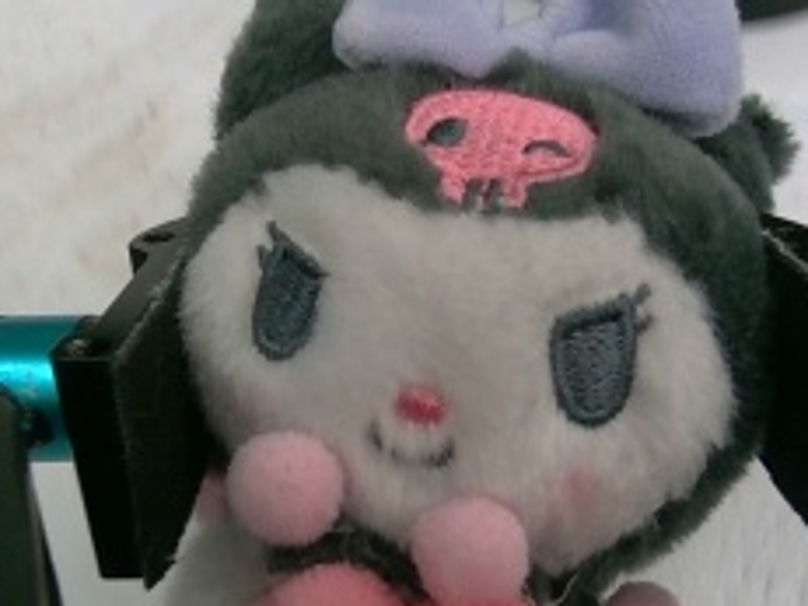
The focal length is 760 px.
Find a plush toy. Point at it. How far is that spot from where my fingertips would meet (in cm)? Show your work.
Where the fingertips would meet: pixel (468, 348), depth: about 11.2 cm
Plush toy: pixel (473, 313), depth: about 7.3 cm
Forward = object depth - fingertip depth = 7.3 - 11.2 = -3.9 cm
Right of the fingertips: about -0.3 cm
Down from the fingertips: about -0.6 cm
Total distance = sqrt(forward^2 + right^2 + down^2) = sqrt((-3.9)^2 + (-0.3)^2 + (-0.6)^2) = 4.0 cm
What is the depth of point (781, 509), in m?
0.14
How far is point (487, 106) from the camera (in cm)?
8.2
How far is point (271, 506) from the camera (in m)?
0.07
